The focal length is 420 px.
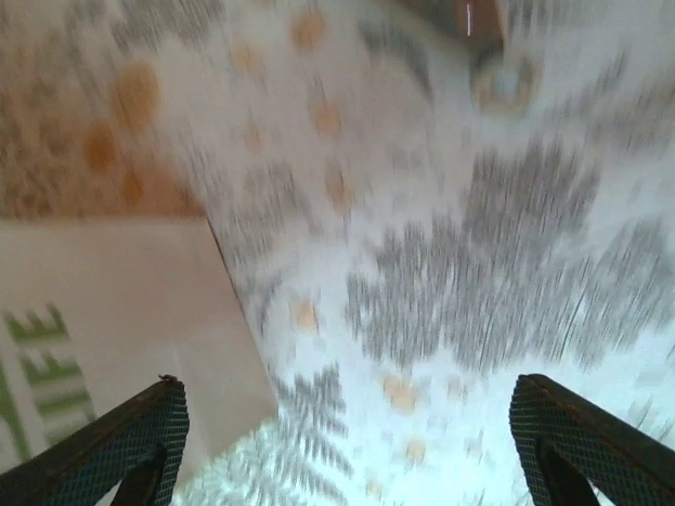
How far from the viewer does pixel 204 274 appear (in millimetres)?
209

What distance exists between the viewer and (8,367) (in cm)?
12.4

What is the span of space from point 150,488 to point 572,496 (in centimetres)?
8.1

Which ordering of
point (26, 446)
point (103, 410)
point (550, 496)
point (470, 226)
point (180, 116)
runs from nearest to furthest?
point (550, 496) → point (26, 446) → point (103, 410) → point (470, 226) → point (180, 116)

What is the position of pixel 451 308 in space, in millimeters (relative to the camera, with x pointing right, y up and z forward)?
(49, -24, 179)

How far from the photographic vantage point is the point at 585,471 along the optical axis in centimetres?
6.8

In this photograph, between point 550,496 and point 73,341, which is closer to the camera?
point 550,496

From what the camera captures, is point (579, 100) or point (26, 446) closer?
point (26, 446)

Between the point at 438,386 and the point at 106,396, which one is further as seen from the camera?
the point at 438,386

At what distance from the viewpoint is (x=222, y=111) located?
8.66 inches

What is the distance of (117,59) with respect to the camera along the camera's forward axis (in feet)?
0.812

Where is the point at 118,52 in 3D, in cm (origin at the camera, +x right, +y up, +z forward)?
(-12.8, 11.7, 24.7)

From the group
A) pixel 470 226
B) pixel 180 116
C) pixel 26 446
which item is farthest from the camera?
pixel 180 116

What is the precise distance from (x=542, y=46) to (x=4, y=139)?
0.335 meters

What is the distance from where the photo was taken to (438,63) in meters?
0.174

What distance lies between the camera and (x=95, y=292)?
0.157 m

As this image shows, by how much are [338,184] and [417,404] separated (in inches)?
4.18

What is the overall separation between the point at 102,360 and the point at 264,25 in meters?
0.167

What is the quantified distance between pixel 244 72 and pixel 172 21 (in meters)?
0.057

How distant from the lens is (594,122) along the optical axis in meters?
0.153

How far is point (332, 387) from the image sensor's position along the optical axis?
0.205 m

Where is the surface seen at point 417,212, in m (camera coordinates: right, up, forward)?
(0.035, 0.017, 0.182)
